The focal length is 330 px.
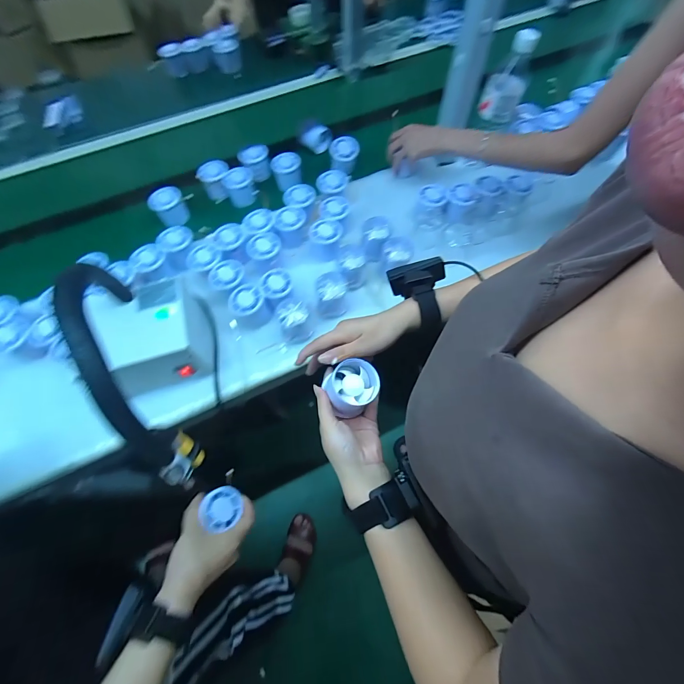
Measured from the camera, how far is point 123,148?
0.837 meters

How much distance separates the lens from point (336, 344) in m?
0.393

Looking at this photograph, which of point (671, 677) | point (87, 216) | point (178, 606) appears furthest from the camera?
point (87, 216)

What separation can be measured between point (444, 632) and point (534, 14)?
5.258 ft

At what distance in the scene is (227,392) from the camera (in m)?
0.545

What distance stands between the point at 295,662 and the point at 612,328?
1296mm

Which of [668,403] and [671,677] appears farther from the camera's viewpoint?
[668,403]

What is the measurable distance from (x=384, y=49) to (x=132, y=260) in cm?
89.5

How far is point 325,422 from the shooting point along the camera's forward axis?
0.351 meters

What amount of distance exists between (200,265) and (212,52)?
746mm

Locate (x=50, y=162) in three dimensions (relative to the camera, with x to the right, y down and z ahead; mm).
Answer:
(-707, -434, 801)

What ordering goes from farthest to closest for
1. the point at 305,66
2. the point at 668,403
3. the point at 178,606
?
the point at 305,66 > the point at 178,606 > the point at 668,403

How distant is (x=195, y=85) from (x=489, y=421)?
1215 mm

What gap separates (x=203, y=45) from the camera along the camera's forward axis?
2.947 feet

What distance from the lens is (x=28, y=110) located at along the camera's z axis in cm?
81.6

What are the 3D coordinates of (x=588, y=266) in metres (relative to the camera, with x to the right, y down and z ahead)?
(0.135, -0.042, 0.181)

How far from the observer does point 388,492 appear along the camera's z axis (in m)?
0.312

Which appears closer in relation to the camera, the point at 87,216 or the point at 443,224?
the point at 443,224

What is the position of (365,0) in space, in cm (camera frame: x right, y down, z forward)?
(7.5, -109.9, 106.4)

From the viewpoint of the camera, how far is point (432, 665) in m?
0.241

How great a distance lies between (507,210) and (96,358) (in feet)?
2.295

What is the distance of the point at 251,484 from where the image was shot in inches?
40.89

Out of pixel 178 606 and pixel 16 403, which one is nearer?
pixel 178 606
